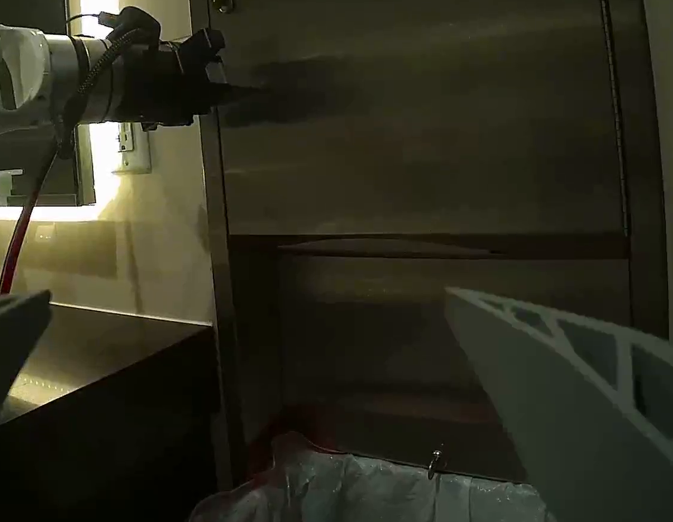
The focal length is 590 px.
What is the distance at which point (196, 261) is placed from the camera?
2.170ft

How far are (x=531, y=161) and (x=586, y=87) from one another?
73 millimetres

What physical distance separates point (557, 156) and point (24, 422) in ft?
1.564

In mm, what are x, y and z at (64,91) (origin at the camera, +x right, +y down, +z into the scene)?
(-215, -130, 425)

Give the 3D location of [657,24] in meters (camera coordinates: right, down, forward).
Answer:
(0.246, -0.169, 0.418)

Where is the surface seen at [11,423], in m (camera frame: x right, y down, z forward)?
(-0.250, 0.135, 0.439)

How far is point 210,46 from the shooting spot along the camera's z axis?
493 millimetres

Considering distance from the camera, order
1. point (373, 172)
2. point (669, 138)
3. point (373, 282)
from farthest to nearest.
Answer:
1. point (373, 282)
2. point (373, 172)
3. point (669, 138)

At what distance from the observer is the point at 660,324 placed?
0.470 m

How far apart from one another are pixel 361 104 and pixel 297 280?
243mm

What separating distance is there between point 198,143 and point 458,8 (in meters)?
0.313

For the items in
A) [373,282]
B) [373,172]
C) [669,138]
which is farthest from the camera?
[373,282]

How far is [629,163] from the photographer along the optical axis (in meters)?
0.451

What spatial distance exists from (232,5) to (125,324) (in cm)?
39.7

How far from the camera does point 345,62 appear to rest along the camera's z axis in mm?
534

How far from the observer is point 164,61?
0.480 meters

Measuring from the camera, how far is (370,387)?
683 millimetres

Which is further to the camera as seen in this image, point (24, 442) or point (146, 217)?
point (146, 217)

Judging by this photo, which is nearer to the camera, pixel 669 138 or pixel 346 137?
pixel 669 138

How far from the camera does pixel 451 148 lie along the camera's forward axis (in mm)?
510

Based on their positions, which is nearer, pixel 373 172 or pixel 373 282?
pixel 373 172

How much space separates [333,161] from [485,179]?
0.143 metres

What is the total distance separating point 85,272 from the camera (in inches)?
29.79
